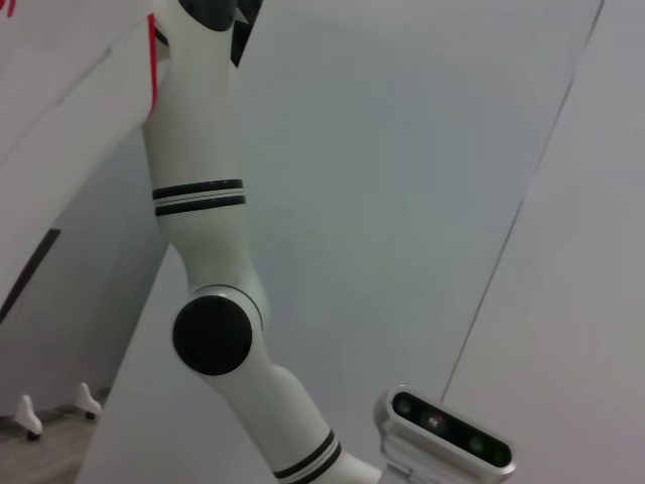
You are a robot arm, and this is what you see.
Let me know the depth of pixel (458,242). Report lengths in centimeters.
73.6 centimeters.

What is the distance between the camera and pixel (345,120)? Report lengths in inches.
29.6 inches.

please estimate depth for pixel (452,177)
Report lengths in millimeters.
737 millimeters.

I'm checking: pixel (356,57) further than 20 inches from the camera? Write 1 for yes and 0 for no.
1

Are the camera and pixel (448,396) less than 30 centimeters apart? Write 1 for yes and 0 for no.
0

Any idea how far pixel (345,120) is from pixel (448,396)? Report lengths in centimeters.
35.8 centimeters.

